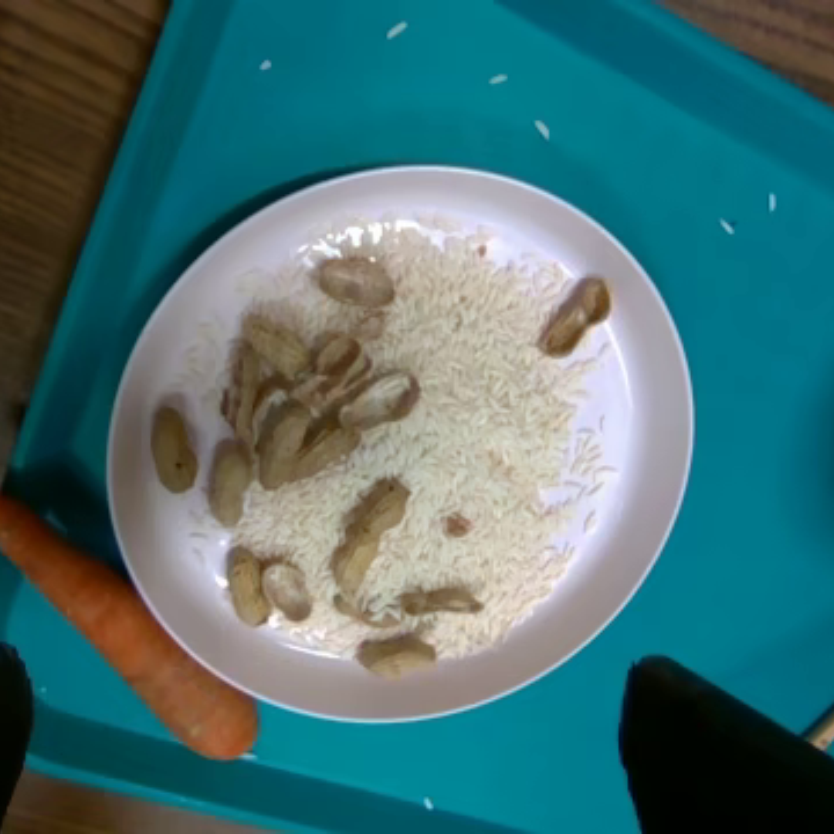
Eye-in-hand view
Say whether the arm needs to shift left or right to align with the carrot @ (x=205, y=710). The answer is left.
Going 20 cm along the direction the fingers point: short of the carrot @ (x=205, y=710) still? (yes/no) No
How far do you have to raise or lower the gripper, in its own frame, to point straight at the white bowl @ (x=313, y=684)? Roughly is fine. Move the gripper 13 cm down.
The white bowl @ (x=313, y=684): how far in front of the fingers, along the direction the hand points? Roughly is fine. Around 12 cm forward.
